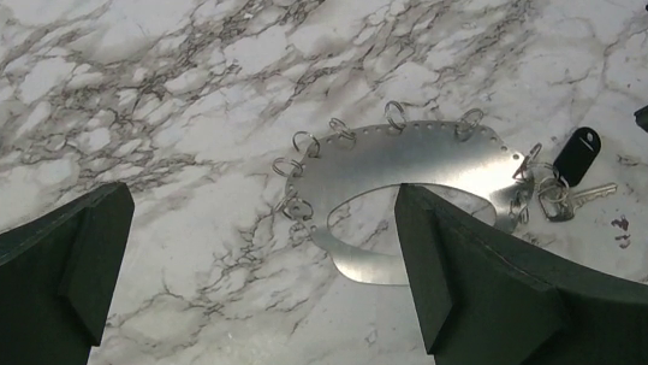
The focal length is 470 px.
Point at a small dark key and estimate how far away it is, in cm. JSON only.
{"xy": [581, 151], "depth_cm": 32.3}
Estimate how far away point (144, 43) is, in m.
0.441
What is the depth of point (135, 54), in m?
0.437
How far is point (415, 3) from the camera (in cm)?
40.8
